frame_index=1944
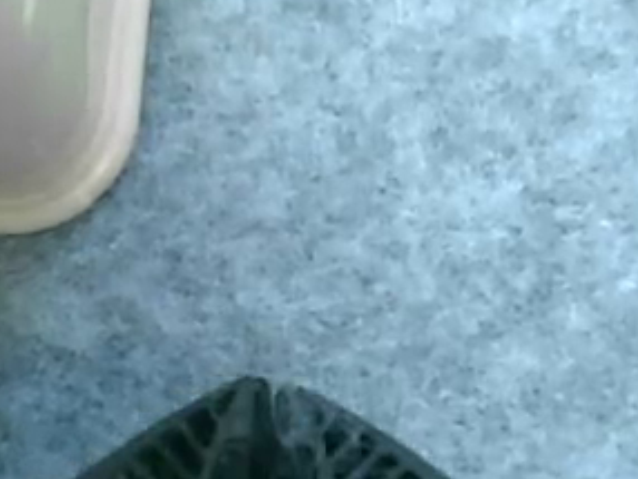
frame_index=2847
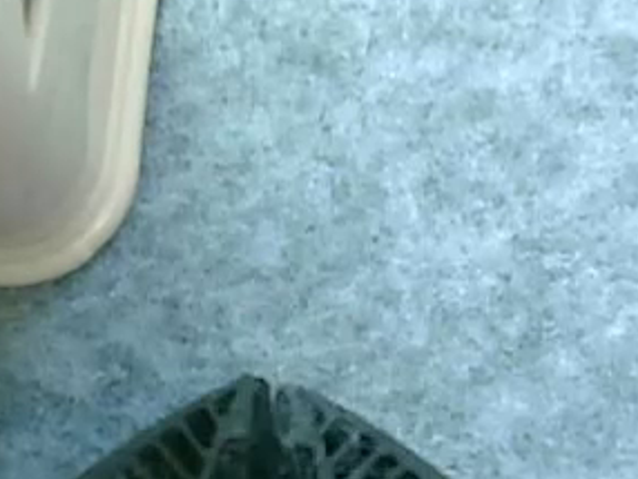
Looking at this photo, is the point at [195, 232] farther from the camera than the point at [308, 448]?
Yes
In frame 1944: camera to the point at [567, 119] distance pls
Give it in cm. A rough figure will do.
15 cm
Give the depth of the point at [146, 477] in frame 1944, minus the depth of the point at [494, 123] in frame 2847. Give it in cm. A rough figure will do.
-6 cm
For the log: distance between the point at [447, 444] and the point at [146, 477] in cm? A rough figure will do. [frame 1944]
6 cm
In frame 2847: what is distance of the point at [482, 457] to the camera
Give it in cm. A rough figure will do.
15 cm
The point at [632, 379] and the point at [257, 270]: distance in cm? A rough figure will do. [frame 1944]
6 cm
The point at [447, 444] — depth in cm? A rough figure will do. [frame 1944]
14 cm
